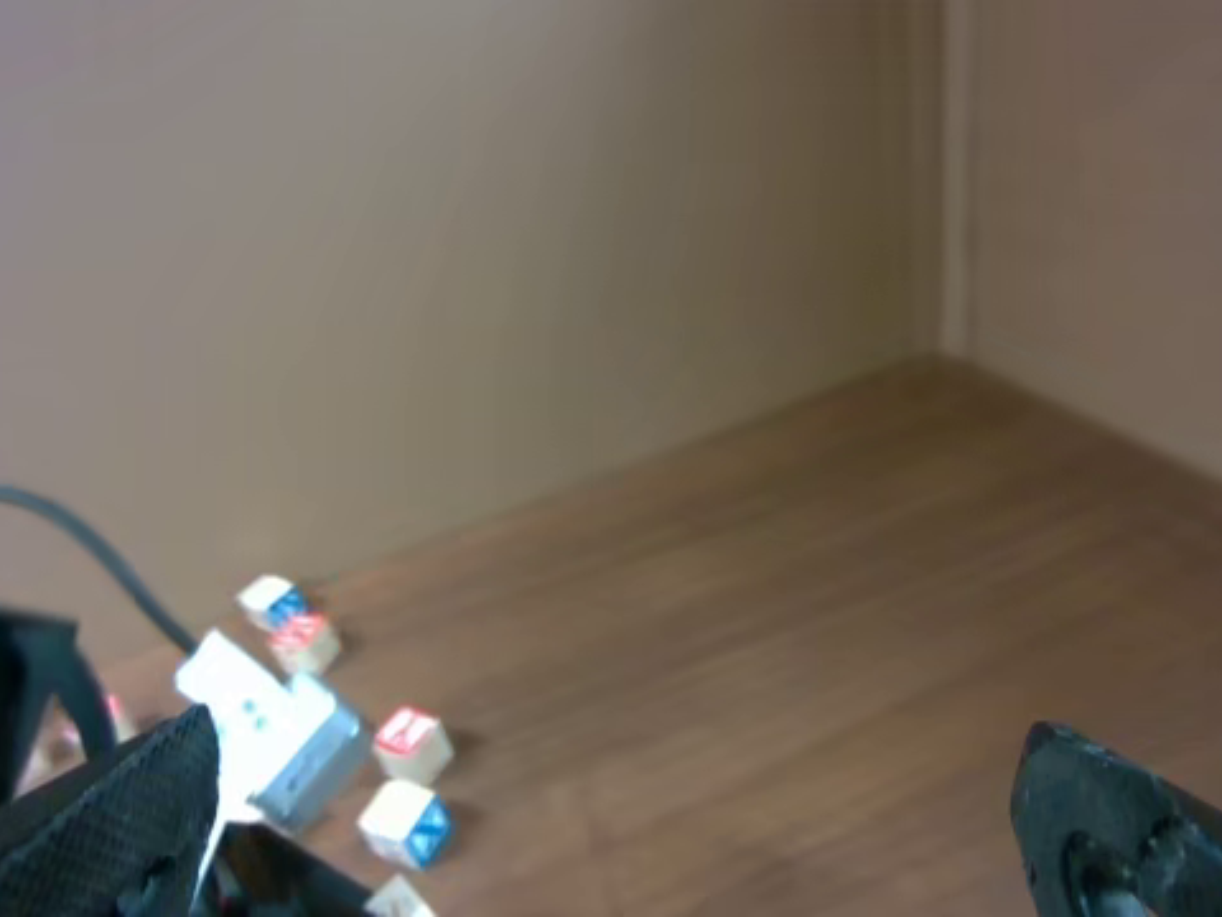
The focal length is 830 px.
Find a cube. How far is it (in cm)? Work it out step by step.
Location: (406, 824)
Endpoints: (373, 801), (440, 846)
Size in pixels = sqrt((440 - 373)^2 + (846 - 801)^2) = 81 px
Actual size: about 4.3 cm
Distance from the camera = focal length * actual size / size in pixels = 830 * 4.3 / 81 = 44.1 cm
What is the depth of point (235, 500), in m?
0.629
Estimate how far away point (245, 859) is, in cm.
28.3
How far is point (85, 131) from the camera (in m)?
0.498
